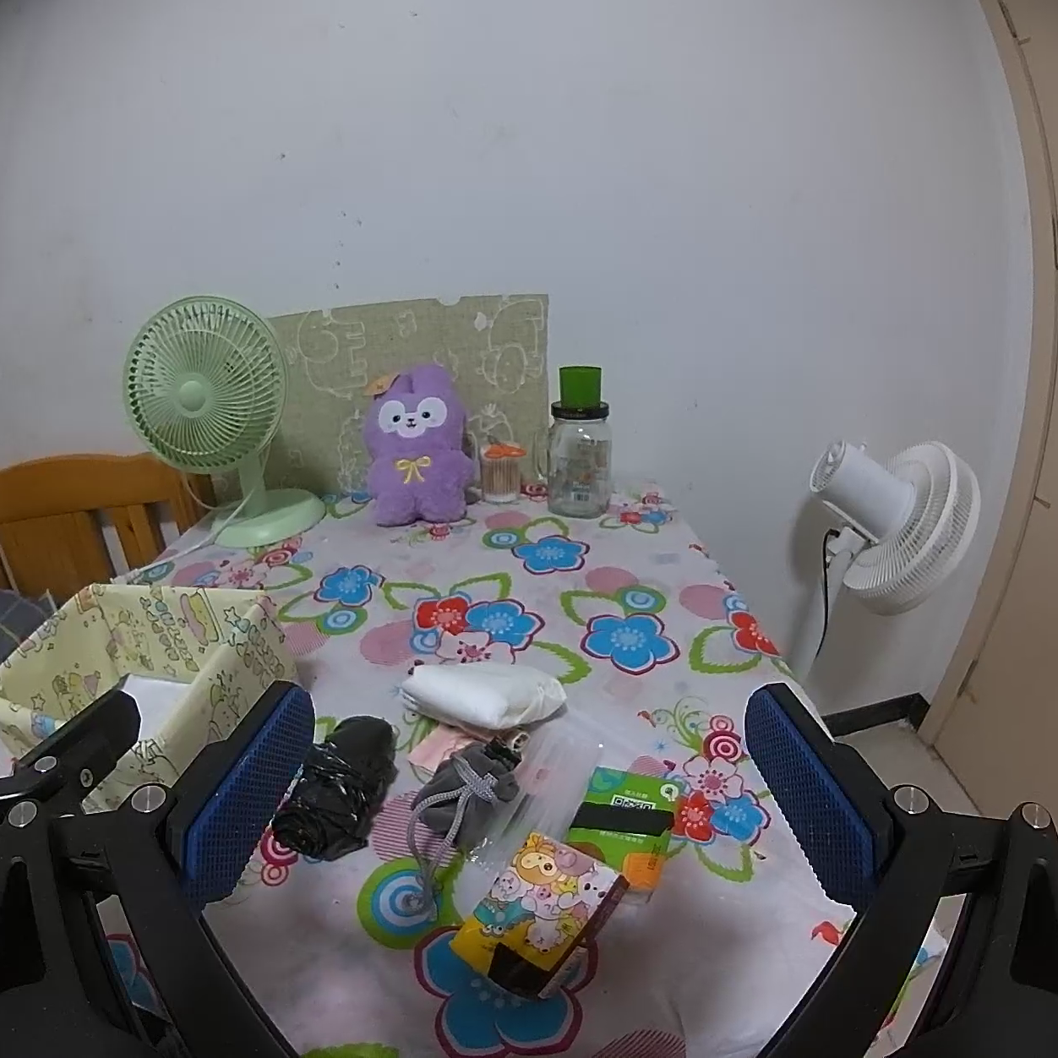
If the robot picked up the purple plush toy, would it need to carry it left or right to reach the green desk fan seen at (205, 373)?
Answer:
left
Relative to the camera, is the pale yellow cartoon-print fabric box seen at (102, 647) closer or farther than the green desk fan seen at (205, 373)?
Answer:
closer
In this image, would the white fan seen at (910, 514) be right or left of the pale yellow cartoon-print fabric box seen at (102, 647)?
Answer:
right
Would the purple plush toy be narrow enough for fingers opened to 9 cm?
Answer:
no
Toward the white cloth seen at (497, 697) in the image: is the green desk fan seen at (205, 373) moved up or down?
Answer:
down
